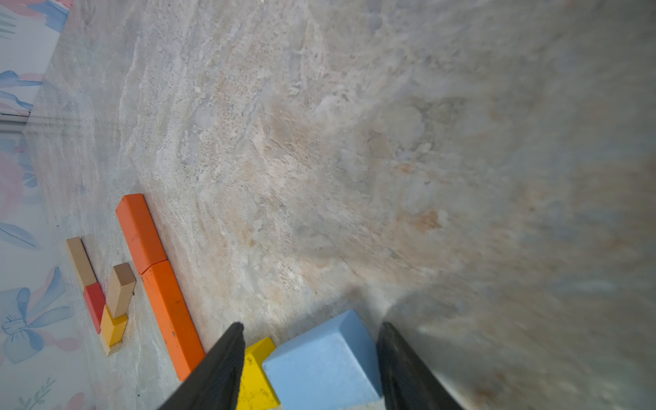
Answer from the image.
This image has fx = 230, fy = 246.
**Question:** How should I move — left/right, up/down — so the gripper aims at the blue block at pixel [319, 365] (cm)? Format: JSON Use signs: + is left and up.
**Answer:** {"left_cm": -0.2, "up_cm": -1.2}

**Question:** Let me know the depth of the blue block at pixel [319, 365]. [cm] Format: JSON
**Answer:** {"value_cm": 9.7}

